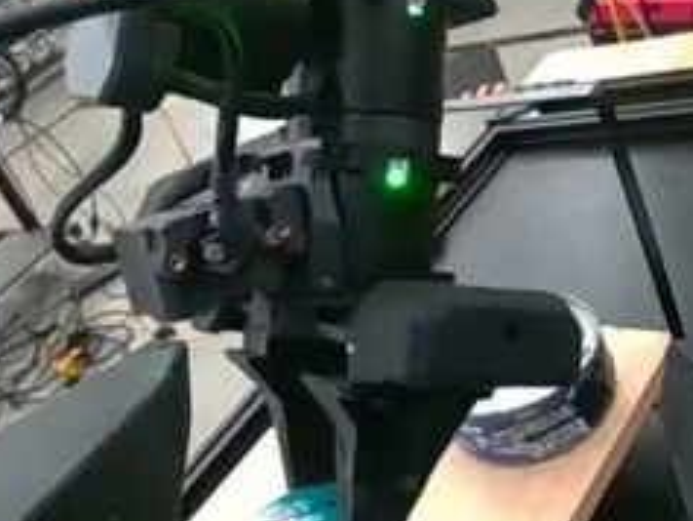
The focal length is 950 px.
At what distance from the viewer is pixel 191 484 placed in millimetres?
565

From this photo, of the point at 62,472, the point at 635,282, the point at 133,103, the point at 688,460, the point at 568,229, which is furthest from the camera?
the point at 568,229

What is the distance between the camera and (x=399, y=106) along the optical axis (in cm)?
32.0

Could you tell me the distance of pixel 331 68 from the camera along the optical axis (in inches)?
12.58

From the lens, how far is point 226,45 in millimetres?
293

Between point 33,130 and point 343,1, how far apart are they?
159.54 inches

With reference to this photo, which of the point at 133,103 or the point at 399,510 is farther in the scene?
the point at 399,510

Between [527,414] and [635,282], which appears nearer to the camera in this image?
[527,414]

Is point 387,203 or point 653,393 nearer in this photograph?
point 387,203

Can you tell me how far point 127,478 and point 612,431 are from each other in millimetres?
368

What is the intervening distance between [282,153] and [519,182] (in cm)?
45.2

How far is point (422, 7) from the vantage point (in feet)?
1.06

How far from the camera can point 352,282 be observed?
12.47 inches

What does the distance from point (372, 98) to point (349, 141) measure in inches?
0.67

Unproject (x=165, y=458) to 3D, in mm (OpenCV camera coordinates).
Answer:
(-18, 20, 96)

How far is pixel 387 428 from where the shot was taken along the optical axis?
314 millimetres

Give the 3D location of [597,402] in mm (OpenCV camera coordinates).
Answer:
(112, 63, 424)

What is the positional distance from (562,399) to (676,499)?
80 millimetres

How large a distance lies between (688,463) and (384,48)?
0.24 meters

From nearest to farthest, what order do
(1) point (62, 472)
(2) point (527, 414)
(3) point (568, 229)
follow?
(1) point (62, 472) → (2) point (527, 414) → (3) point (568, 229)

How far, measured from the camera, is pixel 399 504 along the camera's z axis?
0.32 metres

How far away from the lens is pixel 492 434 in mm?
424

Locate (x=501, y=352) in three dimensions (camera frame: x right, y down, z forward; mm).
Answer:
(43, 26, 267)
